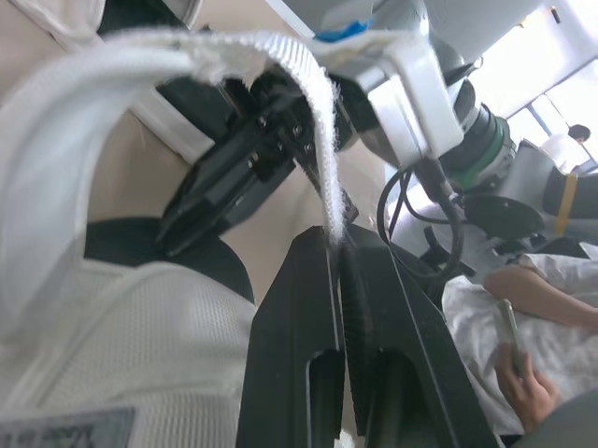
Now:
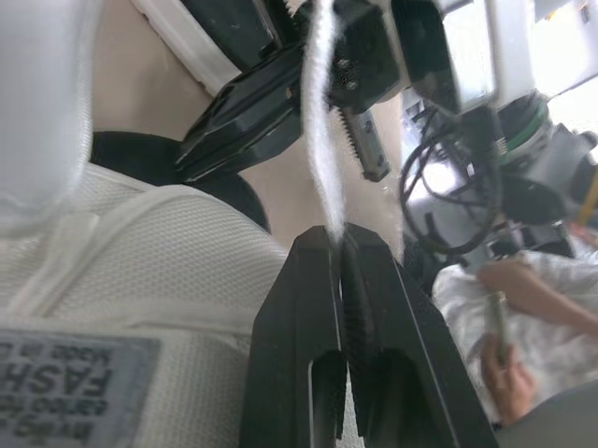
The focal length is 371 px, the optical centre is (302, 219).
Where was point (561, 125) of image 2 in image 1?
[523, 142]
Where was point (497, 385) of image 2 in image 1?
[518, 395]
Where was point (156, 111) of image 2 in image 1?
[137, 187]
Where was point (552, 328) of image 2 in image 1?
[566, 329]
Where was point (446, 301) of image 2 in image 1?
[455, 314]
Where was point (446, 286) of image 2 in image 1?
[453, 298]
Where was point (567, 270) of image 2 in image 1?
[573, 269]
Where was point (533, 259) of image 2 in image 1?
[537, 262]
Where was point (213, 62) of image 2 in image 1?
[185, 133]
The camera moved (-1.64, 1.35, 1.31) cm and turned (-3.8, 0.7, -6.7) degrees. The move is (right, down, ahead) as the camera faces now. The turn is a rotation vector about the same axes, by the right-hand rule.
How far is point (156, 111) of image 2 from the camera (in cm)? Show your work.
Match in image 1: (137, 187)
Lens distortion: small
With the camera's turn undone = (137, 187) rotated by (3.8, -0.7, 6.7) degrees = (136, 142)
Disparity in y = 142 - 111 = 31 px
Pixels from centre = 142 - 219 = -77 px
Depth = (focal length · move down - pixels from centre · move ahead) / disparity = (371 · 1.35 - (-77) · 1.31) / 31 = (500.85 - (-100.87)) / 31 = 601.72 / 31 = 19.4 cm
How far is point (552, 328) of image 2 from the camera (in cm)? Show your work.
Match in image 1: (566, 329)
Lens distortion: small
With the camera's turn undone = (566, 329) rotated by (3.8, -0.7, 6.7) degrees = (541, 331)
Disparity in x = 541 - 552 = -11 px
Pixels from centre = 541 - 302 = 239 px
Depth = (focal length · move right - pixels from centre · move ahead) / disparity = (371 · (-1.64) - 239 · 1.31) / (-11) = (-608.44 - 313.09) / (-11) = -921.53 / (-11) = 83.8 cm
